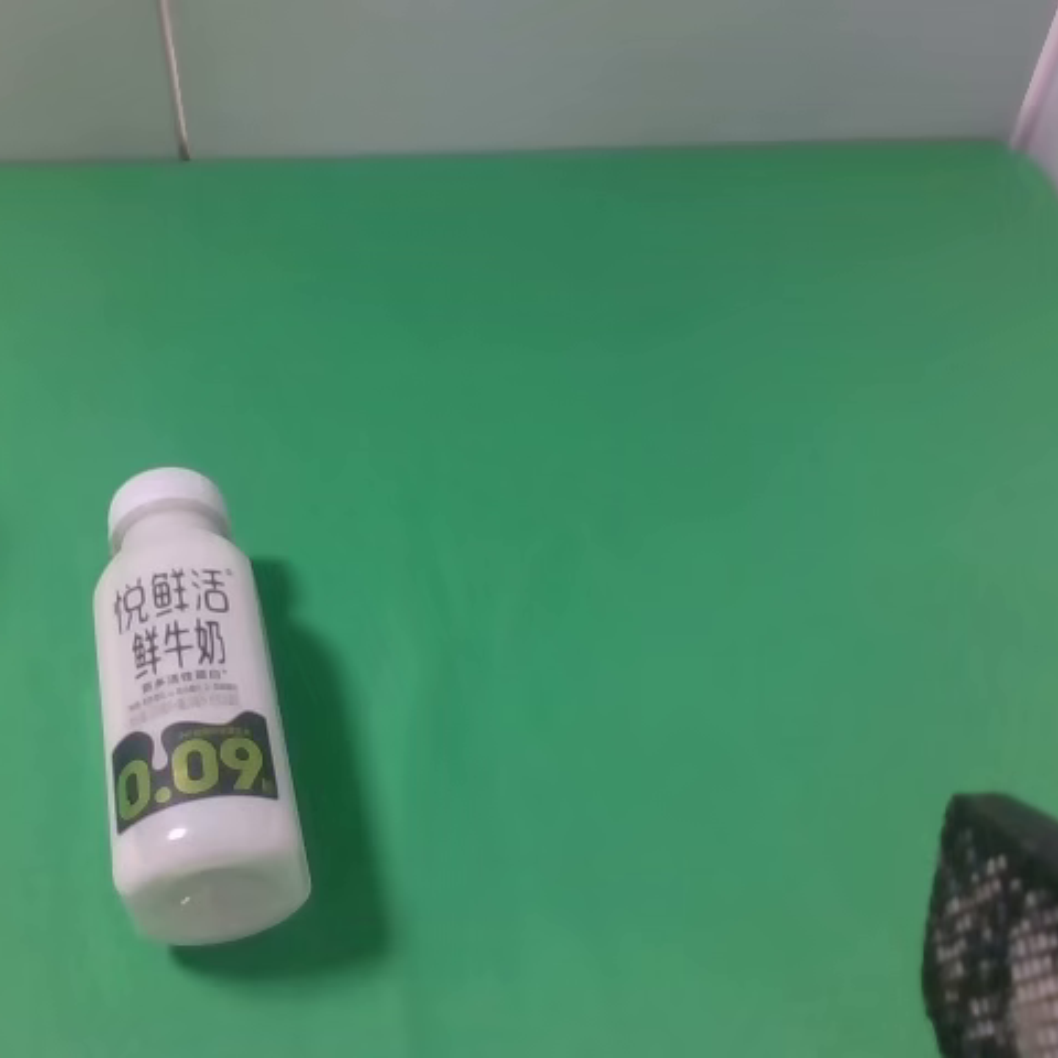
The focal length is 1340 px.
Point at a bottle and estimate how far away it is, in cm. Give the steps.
Location: (197, 708)
Edges: (102, 720), (276, 691)
Span in pixels = sqrt((276 - 102)^2 + (720 - 691)^2) = 176 px
Physical span: about 5.0 cm
Distance from the camera = focal length * physical span / span in pixels = 1340 * 5.0 / 176 = 38.1 cm
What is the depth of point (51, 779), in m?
0.43
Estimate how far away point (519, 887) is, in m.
0.40
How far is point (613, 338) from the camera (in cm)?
57.8
